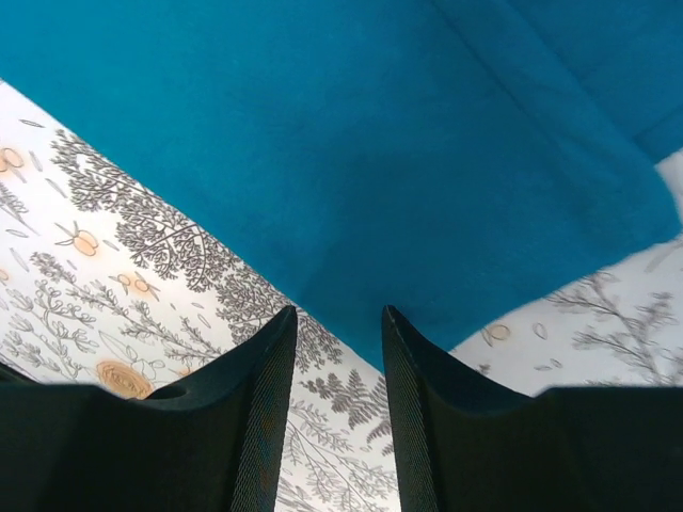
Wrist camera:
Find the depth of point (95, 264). 194 mm.
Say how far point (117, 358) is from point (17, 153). ~123 mm
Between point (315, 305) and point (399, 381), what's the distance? approx 74 mm
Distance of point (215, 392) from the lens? 74 mm, roughly.
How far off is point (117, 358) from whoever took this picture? Its depth is about 238 mm.
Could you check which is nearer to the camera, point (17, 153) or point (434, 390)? Point (434, 390), it seems.
